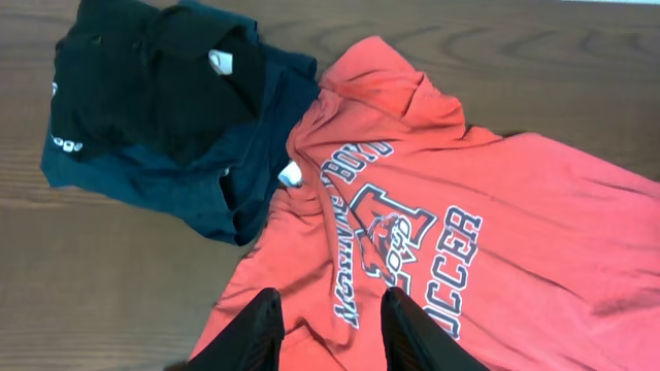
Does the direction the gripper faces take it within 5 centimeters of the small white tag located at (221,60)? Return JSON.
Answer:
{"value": false}
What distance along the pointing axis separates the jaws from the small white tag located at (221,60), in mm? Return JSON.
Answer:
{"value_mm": 326}
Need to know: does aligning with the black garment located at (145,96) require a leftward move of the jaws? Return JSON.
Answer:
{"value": true}
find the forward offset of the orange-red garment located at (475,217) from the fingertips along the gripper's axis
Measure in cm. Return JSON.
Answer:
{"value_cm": 31.8}
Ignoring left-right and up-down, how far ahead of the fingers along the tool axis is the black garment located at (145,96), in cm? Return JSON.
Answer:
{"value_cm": 26.2}
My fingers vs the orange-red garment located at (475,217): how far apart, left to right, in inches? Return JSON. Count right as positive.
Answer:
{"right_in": 7.7}
